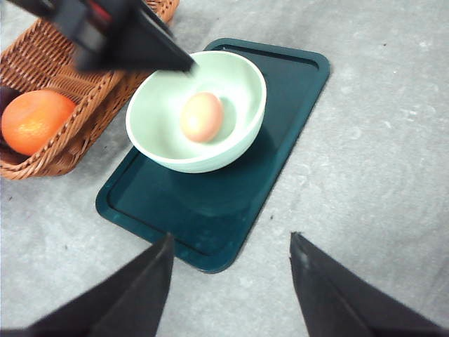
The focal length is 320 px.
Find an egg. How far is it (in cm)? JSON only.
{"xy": [201, 114], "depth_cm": 31.1}
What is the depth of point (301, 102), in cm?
33.9
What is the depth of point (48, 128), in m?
0.323
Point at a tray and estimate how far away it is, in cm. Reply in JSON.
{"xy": [209, 210], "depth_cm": 29.9}
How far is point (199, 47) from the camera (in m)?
0.431
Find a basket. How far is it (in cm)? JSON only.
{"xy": [36, 62], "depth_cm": 42.3}
